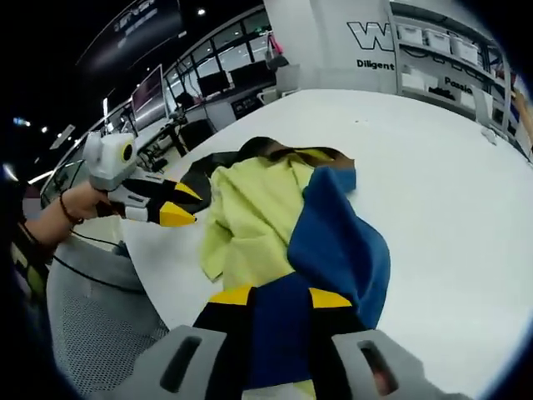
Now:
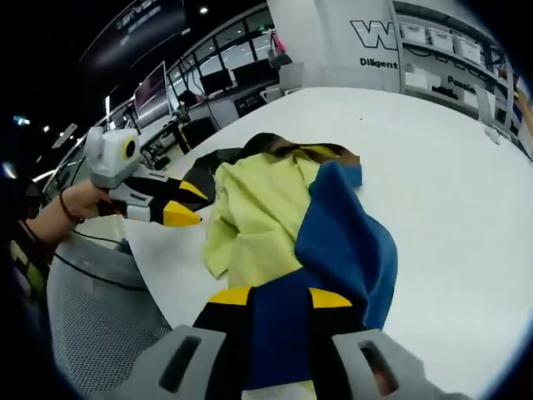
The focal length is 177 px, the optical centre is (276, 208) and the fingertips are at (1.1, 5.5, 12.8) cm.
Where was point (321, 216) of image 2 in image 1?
[313, 220]
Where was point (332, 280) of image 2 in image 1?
[324, 284]
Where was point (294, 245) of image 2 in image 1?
[286, 249]
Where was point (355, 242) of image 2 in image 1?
[347, 246]
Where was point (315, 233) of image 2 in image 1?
[307, 238]
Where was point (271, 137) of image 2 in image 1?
[265, 141]
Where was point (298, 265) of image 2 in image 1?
[290, 269]
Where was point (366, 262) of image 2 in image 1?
[358, 267]
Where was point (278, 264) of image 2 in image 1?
[271, 269]
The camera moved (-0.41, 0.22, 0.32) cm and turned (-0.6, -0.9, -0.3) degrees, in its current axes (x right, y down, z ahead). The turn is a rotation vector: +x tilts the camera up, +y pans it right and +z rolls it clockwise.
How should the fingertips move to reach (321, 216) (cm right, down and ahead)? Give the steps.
Same point in image 1: (313, 220)
Lens distortion: small
Corrected for the turn = (313, 220) rotated by (0.6, 0.9, 0.3) degrees = (316, 218)
Shift in x = 316 - 321 = -5 px, too small to triangulate
Depth by eye ≈ 17.2 cm
Right of the camera = (x - centre x) · depth / focal length = (321 - 276) · 17.2 / 177 = 4.4 cm
Down from the camera = (y - centre y) · depth / focal length = (216 - 208) · 17.2 / 177 = 0.8 cm
From the fingertips = (right, down, depth) - fingertips = (4.4, 0.8, 17.2) - (1.1, 5.5, 12.8) = (3.3, -4.7, 4.4) cm
Between the fingers? no
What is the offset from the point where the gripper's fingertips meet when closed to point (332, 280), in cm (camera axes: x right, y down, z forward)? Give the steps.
Same point in image 1: (324, 284)
Lens distortion: small
Corrected for the turn = (324, 284) rotated by (0.6, 0.9, 0.3) degrees = (326, 282)
Shift in x = 326 - 332 = -6 px, too small to triangulate
Depth by eye ≈ 13.4 cm
Right of the camera ≈ 4.7 cm
Down from the camera ≈ 6.0 cm
From the fingertips = (right, down, depth) - fingertips = (4.7, 6.0, 13.4) - (1.1, 5.5, 12.8) = (3.6, 0.5, 0.6) cm
Between the fingers? maybe
